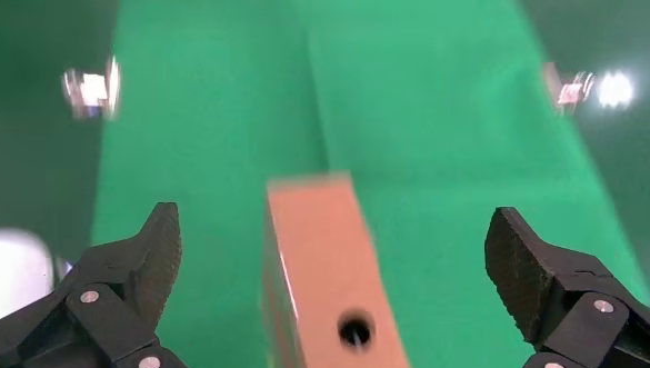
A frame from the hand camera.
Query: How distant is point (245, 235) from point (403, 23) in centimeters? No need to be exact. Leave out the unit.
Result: 39
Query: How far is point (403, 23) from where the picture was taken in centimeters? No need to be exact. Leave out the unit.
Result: 70
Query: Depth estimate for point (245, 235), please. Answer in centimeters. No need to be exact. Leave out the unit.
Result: 52
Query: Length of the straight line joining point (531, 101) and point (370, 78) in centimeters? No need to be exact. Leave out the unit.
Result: 21
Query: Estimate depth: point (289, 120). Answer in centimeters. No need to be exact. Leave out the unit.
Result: 61
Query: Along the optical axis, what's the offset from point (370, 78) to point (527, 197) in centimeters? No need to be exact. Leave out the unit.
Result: -9
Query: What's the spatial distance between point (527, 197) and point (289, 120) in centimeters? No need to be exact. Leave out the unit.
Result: 29
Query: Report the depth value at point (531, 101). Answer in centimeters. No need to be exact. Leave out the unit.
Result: 64
